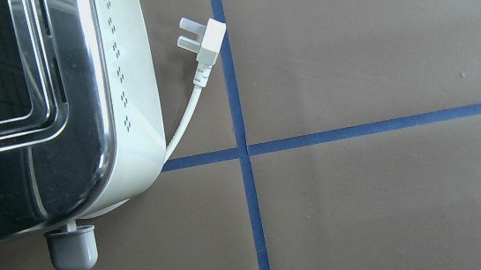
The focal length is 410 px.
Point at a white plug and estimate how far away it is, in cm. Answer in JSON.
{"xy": [206, 45], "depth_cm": 33.1}
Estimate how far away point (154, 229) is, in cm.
37.3
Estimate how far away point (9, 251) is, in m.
0.373
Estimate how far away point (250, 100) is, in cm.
36.7
